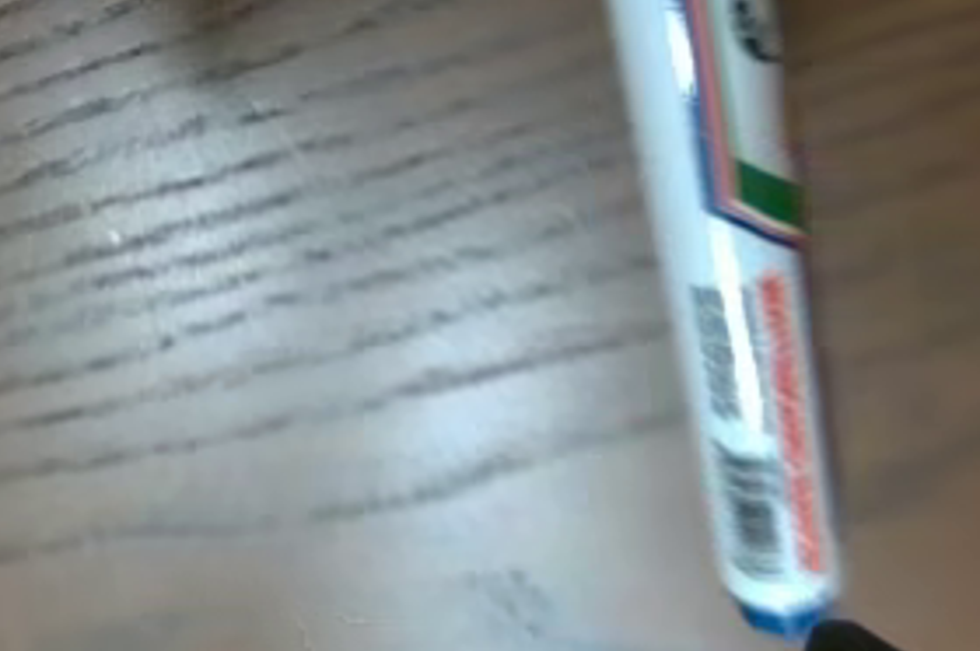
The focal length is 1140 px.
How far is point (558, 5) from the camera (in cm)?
11.9
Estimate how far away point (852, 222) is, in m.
0.13
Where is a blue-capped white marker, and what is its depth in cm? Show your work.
Pixel: (740, 215)
Endpoints: (640, 162), (785, 136)
Apparent span = √((785 − 640)² + (162 − 136)²) = 147 px
True span ≈ 1.4 cm
Distance from the camera = focal length × true span / apparent span = 1140 × 1.4 / 147 = 10.9 cm
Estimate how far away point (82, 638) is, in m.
0.18
